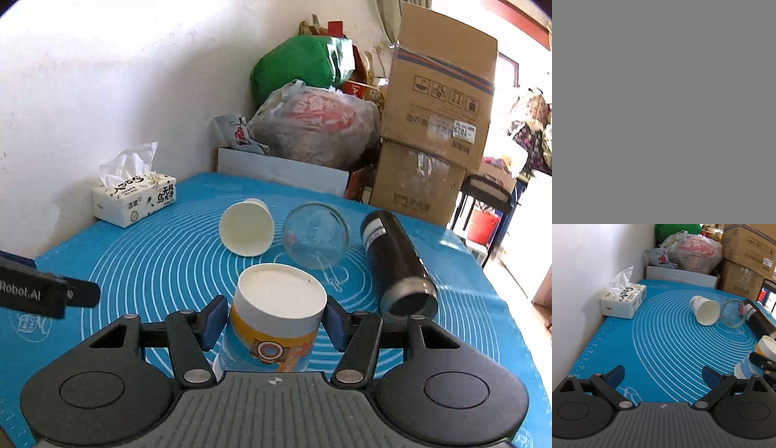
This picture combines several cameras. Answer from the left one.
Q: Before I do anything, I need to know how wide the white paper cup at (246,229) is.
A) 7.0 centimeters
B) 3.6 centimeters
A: A)
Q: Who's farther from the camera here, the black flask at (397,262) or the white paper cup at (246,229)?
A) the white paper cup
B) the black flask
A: A)
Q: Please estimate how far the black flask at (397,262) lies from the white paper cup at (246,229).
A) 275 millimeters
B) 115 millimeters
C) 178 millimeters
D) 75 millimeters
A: C)
